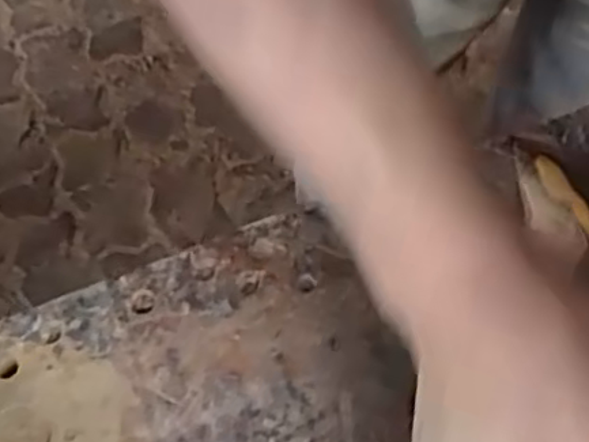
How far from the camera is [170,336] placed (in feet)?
1.433

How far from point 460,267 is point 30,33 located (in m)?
1.316

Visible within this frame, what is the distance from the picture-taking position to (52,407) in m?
0.430

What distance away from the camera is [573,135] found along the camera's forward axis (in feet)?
1.524

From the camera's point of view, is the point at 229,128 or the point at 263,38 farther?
the point at 229,128

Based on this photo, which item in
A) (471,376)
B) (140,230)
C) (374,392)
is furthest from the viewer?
(140,230)

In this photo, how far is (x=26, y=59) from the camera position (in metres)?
1.405

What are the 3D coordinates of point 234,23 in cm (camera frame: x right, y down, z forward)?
(-2.0, -6.8, 28.4)

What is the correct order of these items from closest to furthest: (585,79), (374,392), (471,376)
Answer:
(471,376) → (374,392) → (585,79)

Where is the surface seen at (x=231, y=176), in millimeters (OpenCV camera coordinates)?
(-98, -70, 1280)

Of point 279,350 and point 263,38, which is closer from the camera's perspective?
point 263,38

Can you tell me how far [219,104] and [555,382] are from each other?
3.665 feet

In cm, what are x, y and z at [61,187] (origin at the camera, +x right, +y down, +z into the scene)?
(-36.6, -5.2, 129.2)

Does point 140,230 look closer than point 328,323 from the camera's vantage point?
No

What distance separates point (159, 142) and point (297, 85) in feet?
3.467

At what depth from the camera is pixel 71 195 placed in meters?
1.285

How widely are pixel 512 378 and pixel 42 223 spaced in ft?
3.634

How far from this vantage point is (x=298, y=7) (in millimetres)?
276

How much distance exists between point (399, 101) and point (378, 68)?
1.3 cm

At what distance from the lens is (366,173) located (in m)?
0.273

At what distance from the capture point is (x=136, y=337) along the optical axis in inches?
17.26

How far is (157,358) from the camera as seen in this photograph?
433 mm
